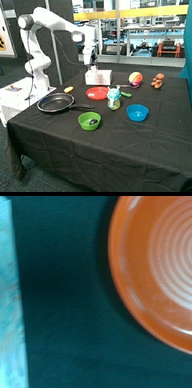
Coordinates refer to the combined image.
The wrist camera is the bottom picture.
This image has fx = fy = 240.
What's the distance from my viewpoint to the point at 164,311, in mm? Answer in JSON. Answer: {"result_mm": 227}
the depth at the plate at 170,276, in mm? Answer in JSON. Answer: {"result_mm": 227}
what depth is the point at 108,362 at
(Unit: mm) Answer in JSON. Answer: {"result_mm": 229}
